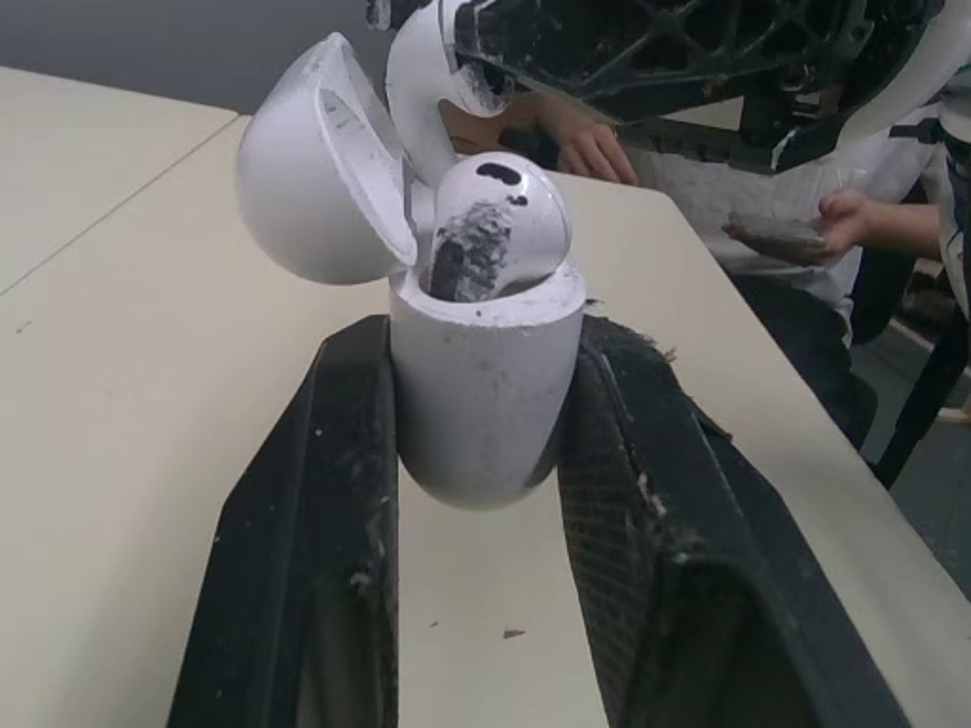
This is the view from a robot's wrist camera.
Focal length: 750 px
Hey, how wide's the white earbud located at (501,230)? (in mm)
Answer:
14 millimeters
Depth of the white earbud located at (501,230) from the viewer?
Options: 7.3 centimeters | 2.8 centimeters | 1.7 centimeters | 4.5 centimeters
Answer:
7.3 centimeters
